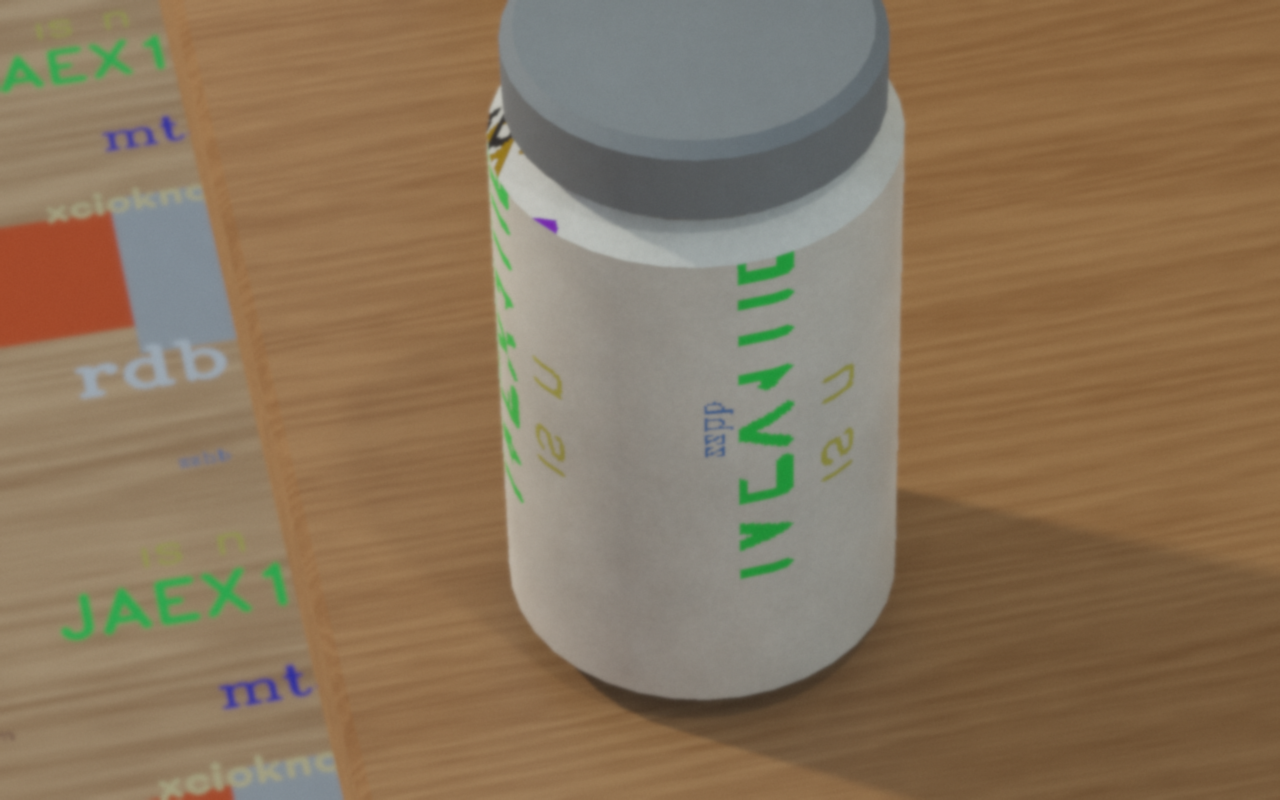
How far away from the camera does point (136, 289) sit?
2.076 meters

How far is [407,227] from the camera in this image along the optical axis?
854mm

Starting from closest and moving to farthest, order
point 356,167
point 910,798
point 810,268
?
point 810,268
point 910,798
point 356,167

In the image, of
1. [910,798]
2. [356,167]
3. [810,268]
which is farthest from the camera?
[356,167]

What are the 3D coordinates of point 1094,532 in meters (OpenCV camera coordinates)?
(0.073, 0.021, 0.797)

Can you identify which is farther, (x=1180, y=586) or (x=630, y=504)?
(x=1180, y=586)

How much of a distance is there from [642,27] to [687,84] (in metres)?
0.014

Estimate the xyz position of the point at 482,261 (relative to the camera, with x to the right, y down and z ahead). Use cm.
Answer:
(-2.7, -2.4, 84.7)

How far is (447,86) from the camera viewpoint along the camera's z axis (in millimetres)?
882

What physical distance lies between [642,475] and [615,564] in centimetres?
2.1

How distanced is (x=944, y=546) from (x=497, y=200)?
115 millimetres

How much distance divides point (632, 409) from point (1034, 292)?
0.136m

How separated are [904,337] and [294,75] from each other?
129 millimetres

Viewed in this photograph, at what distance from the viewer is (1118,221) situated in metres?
0.852

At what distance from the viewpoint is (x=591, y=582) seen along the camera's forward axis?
75.3cm

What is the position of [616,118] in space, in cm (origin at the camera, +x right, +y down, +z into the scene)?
(-0.3, -4.0, 69.5)

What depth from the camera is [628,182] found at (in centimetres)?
69.6

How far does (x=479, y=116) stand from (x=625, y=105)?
18.1cm

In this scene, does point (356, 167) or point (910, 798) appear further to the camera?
point (356, 167)

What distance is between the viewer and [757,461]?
2.395 feet

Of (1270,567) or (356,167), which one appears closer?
(1270,567)

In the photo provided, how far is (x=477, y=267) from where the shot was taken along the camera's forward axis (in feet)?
2.777

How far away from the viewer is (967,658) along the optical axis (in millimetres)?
777
